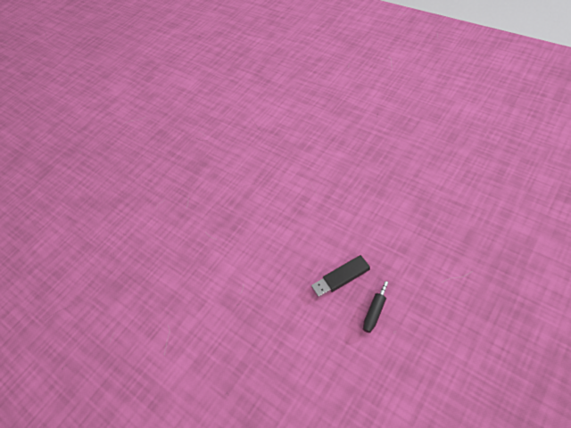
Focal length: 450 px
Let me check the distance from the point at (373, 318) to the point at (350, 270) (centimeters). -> 4.7 centimeters
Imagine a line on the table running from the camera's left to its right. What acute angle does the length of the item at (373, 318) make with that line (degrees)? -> 63 degrees
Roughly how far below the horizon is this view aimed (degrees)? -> 55 degrees
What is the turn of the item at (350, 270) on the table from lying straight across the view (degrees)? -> 29 degrees
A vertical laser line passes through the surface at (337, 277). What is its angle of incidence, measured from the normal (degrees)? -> 0 degrees
